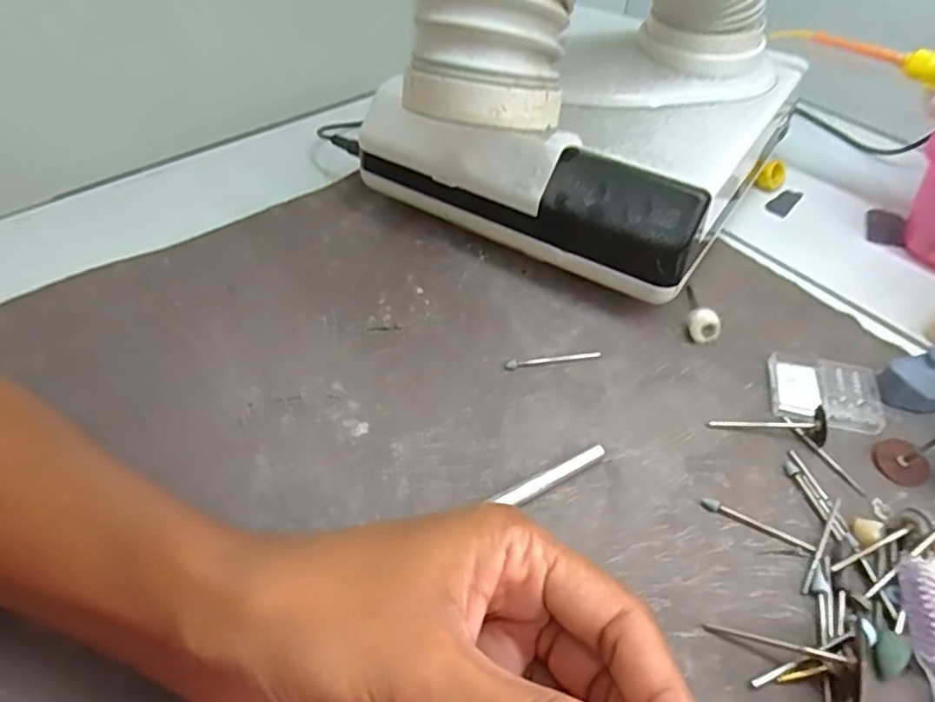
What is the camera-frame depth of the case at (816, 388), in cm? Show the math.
Edges: (768, 382), (883, 404)
Actual size across the line of sight ≈ 5.3 cm
Size in the image = √((883 - 768)² + (404 - 382)²) = 117 px
Focal length ≈ 620 px
Distance from the camera = focal length × actual size / size in the image = 620 × 5.3 / 117 = 28.1 cm
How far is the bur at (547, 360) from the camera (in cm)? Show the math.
Edges: (504, 366), (600, 356)
Actual size across the line of sight ≈ 4.7 cm
Size in the image = √((600 - 504)² + (366 - 356)²) = 97 px
Distance from the camera = focal length × actual size / size in the image = 620 × 4.7 / 97 = 30.0 cm
